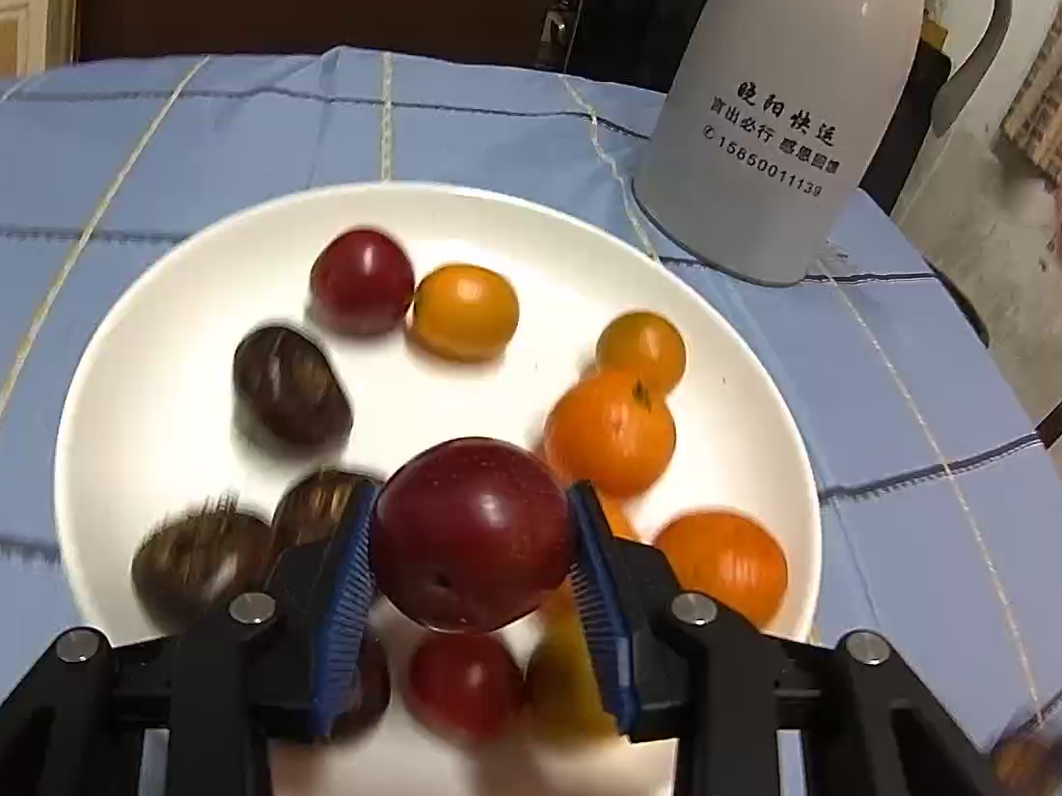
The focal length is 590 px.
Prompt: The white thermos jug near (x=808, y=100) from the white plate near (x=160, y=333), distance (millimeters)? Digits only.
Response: 324

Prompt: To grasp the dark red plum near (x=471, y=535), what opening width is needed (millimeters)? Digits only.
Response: 38

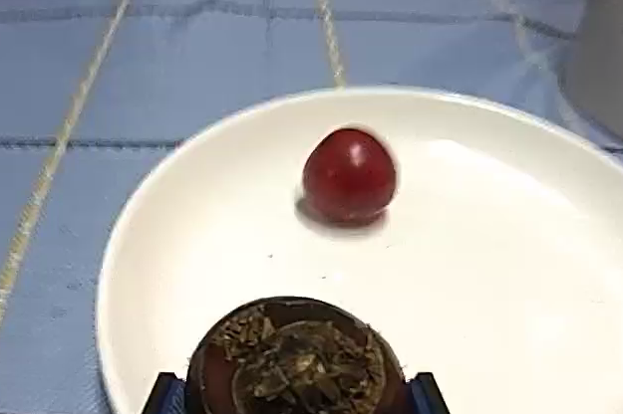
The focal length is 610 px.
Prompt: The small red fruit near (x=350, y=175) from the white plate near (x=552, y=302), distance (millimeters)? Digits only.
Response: 104

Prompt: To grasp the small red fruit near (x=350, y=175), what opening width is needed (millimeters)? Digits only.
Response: 41

